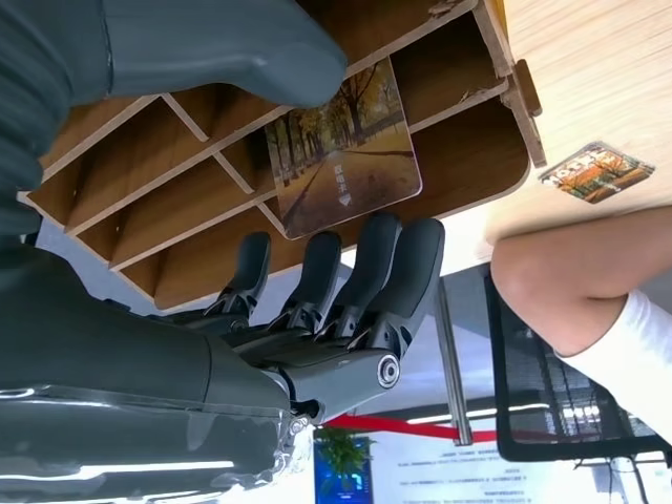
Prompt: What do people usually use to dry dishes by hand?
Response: A dish towel

Prompt: What is the range offset of the wooden tray seen at (161,201) behind pixel (381,82)? (in inches) Format: JSON
Response: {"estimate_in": 2}

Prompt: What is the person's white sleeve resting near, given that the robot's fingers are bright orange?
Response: The robot's fingers are actually black or dark grey, and the white sleeve is near the edge of the wooden table.

Prompt: How far is pixel (480,145) from where the picture was taken? (in inches) Format: JSON
Response: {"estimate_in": 5}

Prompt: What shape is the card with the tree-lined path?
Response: Rectangle with rounded corners

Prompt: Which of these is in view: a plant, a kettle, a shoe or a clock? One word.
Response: Plant

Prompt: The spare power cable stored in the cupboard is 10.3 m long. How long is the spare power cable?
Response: The spare power cable is 10.3 m long.

Prompt: Relative to the camera, is pixel (80,190) farther off than pixel (222,121)? Format: JSON
Response: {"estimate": true}

